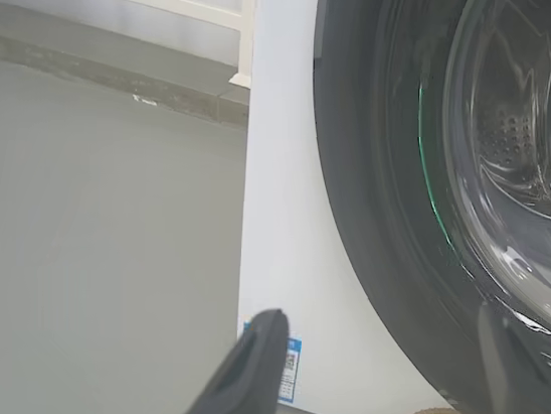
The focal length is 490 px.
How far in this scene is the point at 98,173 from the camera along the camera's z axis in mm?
993

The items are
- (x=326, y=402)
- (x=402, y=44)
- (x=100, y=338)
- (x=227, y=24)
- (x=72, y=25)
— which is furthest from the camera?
(x=72, y=25)

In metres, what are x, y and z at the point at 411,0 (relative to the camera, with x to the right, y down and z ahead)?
(0.087, -0.134, 0.316)

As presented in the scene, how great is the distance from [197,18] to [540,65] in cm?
94.9

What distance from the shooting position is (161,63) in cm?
124.7

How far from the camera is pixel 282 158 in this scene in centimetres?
42.0

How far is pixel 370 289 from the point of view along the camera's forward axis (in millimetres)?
417

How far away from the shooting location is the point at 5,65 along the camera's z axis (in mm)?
1352

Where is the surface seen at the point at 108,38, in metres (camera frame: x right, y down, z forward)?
(-0.390, -0.403, 1.330)

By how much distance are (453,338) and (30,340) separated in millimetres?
519

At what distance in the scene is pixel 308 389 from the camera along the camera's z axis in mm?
554

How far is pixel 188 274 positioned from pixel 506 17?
0.587 metres

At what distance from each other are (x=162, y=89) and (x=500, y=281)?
3.213 ft

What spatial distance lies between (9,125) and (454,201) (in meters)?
0.993

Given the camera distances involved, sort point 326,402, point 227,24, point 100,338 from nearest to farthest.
point 326,402, point 100,338, point 227,24

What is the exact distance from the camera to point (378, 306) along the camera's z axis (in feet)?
1.386

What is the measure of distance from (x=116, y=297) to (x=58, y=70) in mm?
745

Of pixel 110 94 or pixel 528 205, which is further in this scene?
pixel 110 94

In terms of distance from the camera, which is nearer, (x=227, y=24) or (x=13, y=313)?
(x=13, y=313)

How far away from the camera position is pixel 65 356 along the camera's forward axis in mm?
655

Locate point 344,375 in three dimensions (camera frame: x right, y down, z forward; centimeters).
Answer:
(7.2, 17.9, 52.1)

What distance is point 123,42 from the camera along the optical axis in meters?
1.322

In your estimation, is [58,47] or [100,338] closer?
[100,338]
